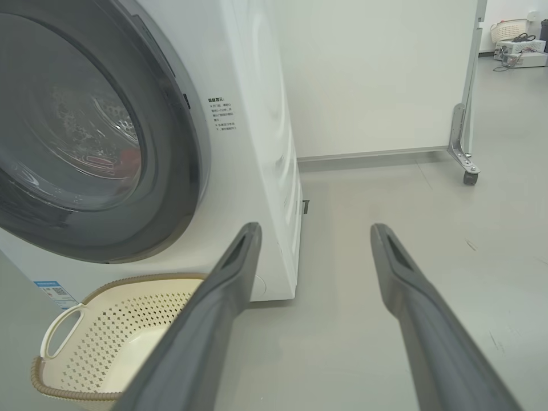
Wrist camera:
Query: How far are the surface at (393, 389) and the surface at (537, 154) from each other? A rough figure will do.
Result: 84 cm
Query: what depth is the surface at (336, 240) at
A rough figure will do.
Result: 76 cm
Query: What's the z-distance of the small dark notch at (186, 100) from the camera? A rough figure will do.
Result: 38 cm
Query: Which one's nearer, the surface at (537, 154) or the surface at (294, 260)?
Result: The surface at (294, 260)
